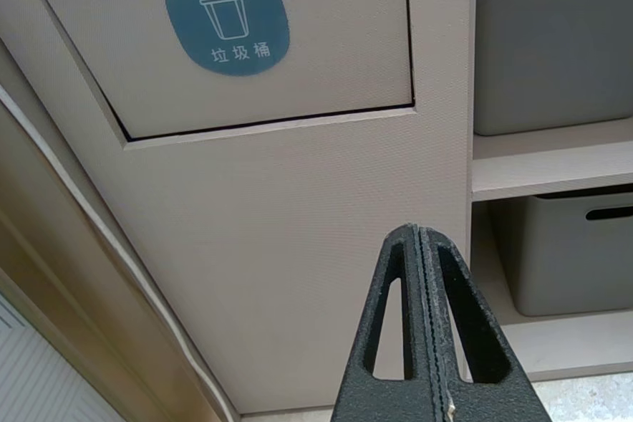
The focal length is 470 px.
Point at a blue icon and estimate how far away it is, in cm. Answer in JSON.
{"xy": [231, 30], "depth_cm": 41.4}
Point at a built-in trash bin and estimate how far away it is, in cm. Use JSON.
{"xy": [581, 238], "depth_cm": 73.4}
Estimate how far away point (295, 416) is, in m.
0.855
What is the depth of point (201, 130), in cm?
48.9
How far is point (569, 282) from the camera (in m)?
0.812
